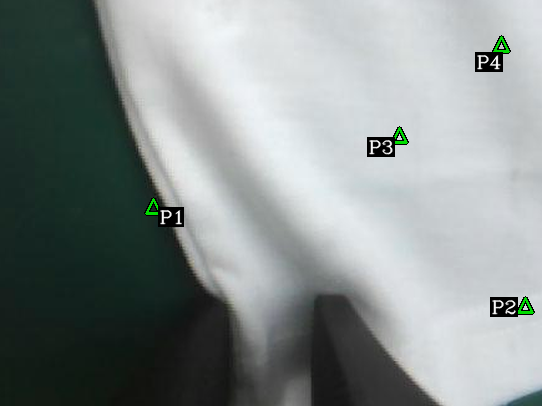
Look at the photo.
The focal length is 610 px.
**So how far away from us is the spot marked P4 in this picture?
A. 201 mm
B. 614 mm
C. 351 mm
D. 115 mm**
D.

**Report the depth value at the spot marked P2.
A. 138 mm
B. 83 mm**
A.

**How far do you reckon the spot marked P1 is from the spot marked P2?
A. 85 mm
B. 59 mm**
A.

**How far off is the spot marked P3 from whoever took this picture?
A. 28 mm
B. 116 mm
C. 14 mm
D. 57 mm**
B.

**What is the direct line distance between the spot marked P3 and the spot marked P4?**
25 mm

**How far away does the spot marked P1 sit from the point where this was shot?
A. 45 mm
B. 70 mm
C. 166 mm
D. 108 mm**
D.

